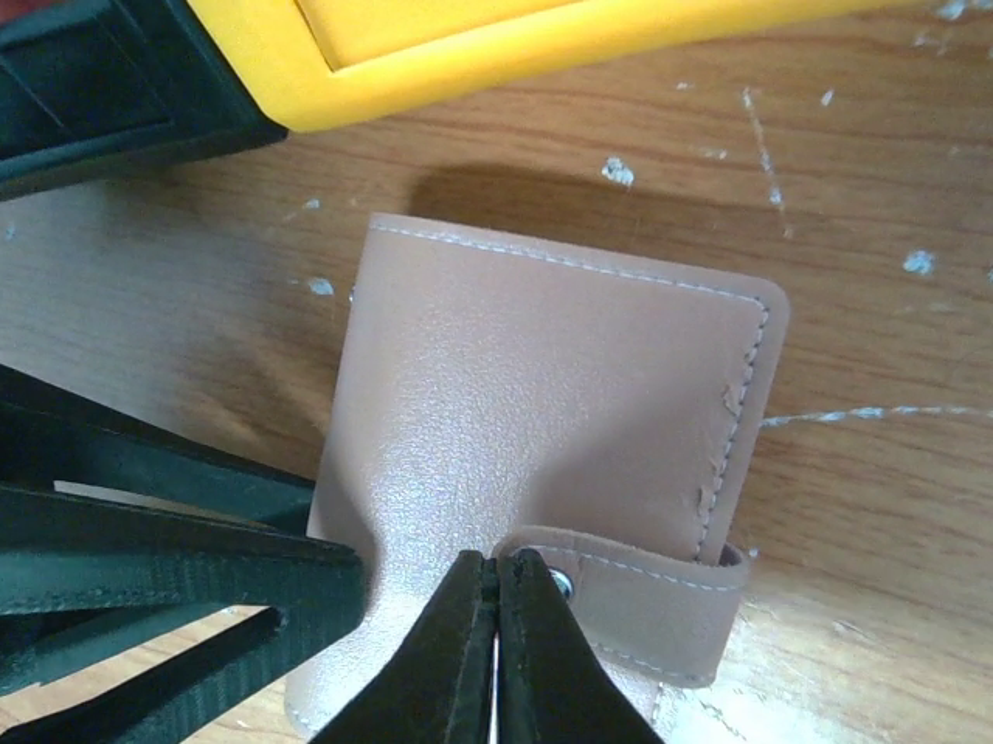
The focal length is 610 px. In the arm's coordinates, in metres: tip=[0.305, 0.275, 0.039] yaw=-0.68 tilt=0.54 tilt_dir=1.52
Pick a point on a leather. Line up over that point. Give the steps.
Leather: at (556, 399)
Going straight down, the gripper lands at: (552, 524)
Error right in the picture ≈ 0.006 m
Error up in the picture ≈ 0.028 m
Picture right, in the arm's axes = (cos(yaw), sin(yaw)) = (cos(-0.68), sin(-0.68)) = (0.778, -0.629)
Picture up, in the arm's axes = (-sin(yaw), cos(yaw)) = (0.629, 0.778)
Move = error right × picture right + error up × picture up = 0.006 × (0.778, -0.629) + 0.028 × (0.629, 0.778) = (0.022, 0.018) m
Target = tip + move = (0.305, 0.275) + (0.022, 0.018) = (0.327, 0.293) m
Length of the move = √(0.022² + 0.018²) = 0.028 m
Lined up before moving (within 0.02 m)? 0.028 ≥ 0.02, so no
